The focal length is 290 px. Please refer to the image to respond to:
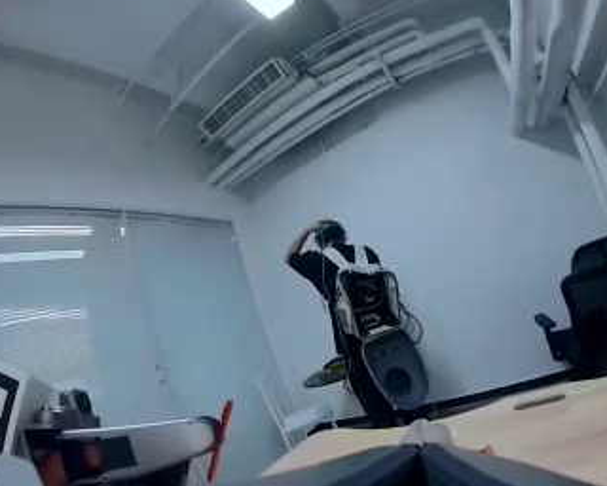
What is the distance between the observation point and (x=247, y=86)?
2248mm

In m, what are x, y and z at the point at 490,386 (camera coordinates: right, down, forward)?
(1.348, 1.072, 1.643)

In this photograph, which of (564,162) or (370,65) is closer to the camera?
(564,162)

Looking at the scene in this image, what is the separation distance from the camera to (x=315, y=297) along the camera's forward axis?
8.555ft

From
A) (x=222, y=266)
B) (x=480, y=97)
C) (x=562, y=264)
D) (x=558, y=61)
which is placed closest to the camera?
(x=558, y=61)

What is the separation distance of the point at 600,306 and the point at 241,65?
3.144m

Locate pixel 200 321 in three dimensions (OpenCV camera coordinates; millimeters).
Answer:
(-867, 606, 2402)

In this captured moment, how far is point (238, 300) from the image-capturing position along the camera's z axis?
2.759 metres

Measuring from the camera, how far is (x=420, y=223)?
2.134 m

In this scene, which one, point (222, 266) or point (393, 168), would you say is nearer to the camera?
point (393, 168)

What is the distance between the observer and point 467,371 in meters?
1.774

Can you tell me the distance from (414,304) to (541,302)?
98.5 centimetres

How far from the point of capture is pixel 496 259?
1.734m

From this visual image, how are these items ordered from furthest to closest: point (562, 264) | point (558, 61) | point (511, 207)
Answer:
point (511, 207)
point (562, 264)
point (558, 61)

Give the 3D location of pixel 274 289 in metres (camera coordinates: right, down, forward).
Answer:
(-0.295, 0.445, 2.902)

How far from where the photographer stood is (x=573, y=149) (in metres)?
1.460

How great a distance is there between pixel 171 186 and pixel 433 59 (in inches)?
93.55

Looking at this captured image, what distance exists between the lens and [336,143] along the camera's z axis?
2.730 metres

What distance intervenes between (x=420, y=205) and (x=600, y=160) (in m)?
1.326

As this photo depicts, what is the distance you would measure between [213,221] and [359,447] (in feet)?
8.593

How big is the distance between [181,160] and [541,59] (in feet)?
9.874

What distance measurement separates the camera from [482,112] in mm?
1924

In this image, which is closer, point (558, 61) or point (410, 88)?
point (558, 61)
